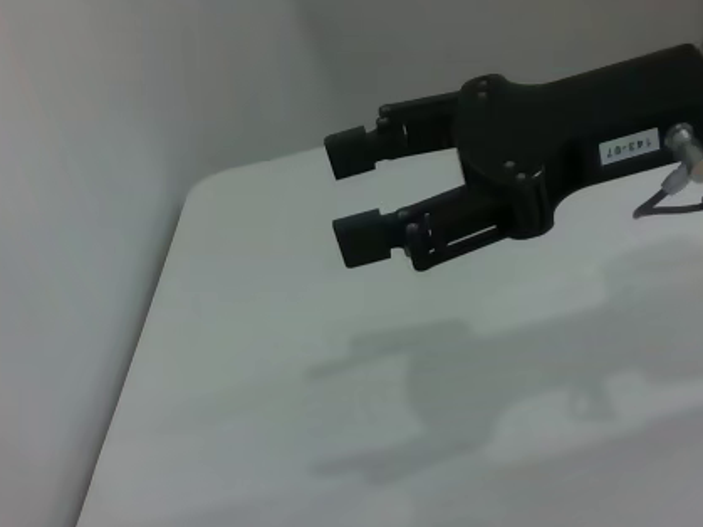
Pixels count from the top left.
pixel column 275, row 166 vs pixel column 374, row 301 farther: Pixel column 275, row 166
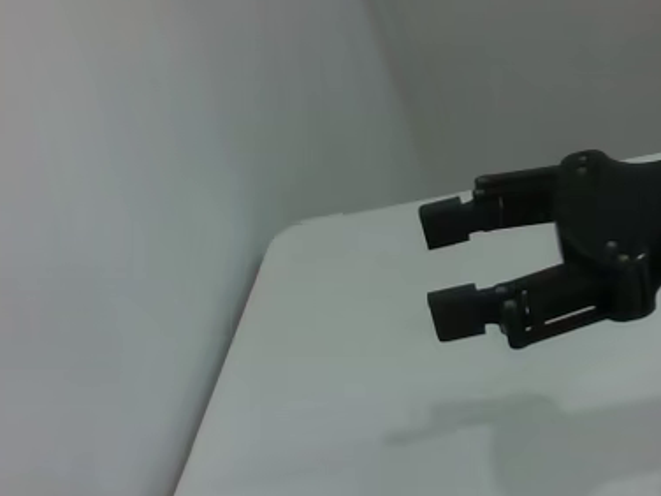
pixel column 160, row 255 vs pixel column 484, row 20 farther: Pixel column 484, row 20
